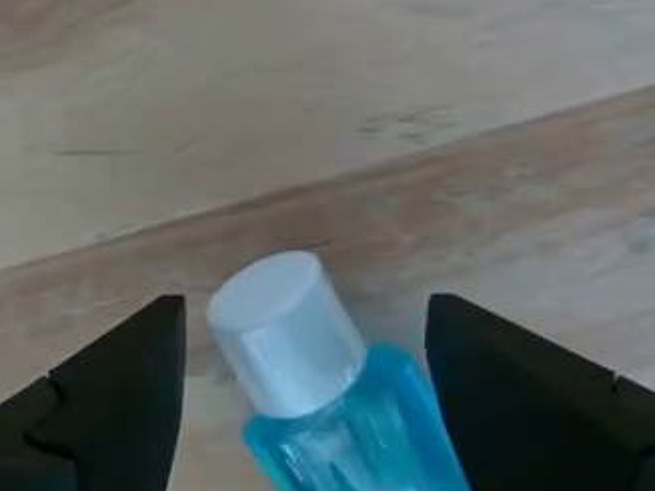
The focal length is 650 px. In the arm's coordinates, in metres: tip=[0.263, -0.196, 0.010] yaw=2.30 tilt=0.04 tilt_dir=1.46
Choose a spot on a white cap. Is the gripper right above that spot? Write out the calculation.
White cap: pixel (289, 337)
Going straight down, the gripper lands at: (299, 296)
Error right in the image ~ -0.002 m
Error up in the image ~ -0.006 m
Image right, in the arm's axes = (cos(yaw), sin(yaw)) = (cos(2.30), sin(2.30)) = (-0.666, 0.746)
Image up, in the arm's axes = (-sin(yaw), cos(yaw)) = (-0.746, -0.666)
Move = error right * image right + error up * image up = -0.002 * (-0.666, 0.746) + (-0.006) * (-0.746, -0.666) = (0.006, 0.003) m
Target = tip + move = (0.263, -0.196) + (0.006, 0.003) = (0.269, -0.193) m
Distance to move = sqrt(0.006**2 + 0.003**2) = 0.007 m
Lined up (within 0.02 m)? 0.007 < 0.02, so yes
